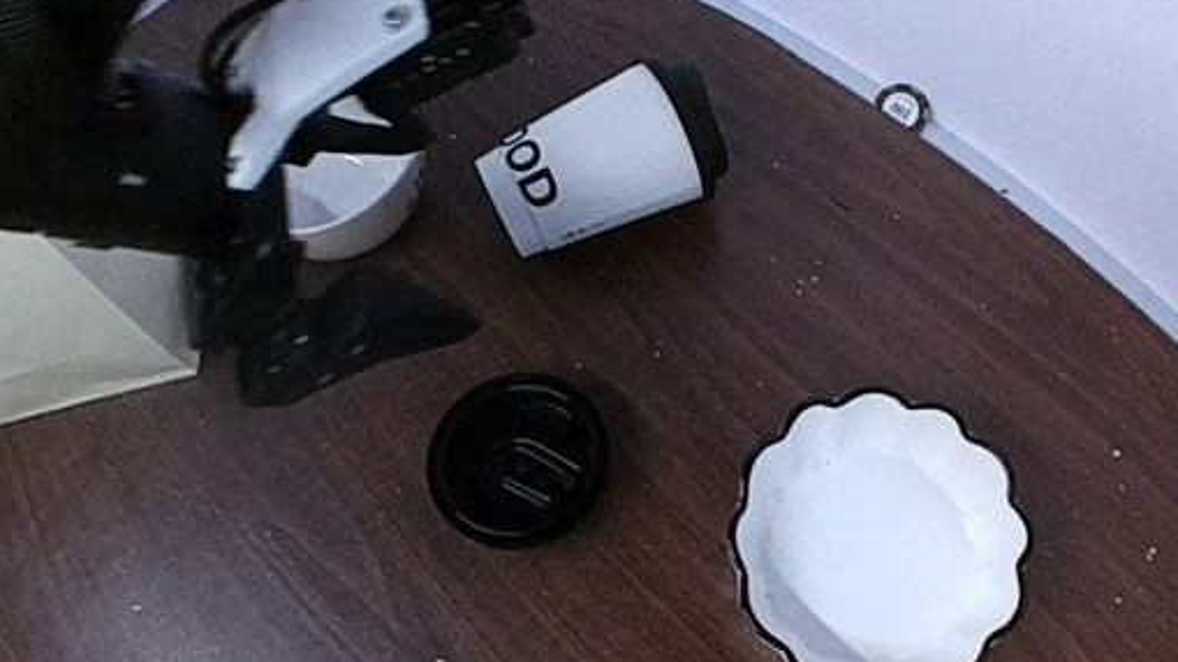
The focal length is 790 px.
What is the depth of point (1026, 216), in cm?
43.4
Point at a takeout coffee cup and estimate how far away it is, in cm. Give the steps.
Pixel: (628, 151)
Opposite edges: (488, 193), (714, 117)
Size in the image = √((714 − 488)² + (193 − 117)²) = 238 px
Actual size ≈ 12.2 cm
Distance from the camera = focal length × actual size ÷ size in the image = 790 × 12.2 ÷ 238 = 40.5 cm
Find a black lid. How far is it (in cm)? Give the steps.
Pixel: (517, 464)
Opposite edges: (429, 461), (607, 461)
Size in the image = 607 − 429 = 178 px
Actual size ≈ 8.7 cm
Distance from the camera = focal length × actual size ÷ size in the image = 790 × 8.7 ÷ 178 = 38.6 cm
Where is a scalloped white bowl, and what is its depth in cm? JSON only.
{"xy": [880, 533], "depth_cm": 35.7}
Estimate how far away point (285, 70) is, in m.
0.195
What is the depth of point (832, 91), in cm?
48.1
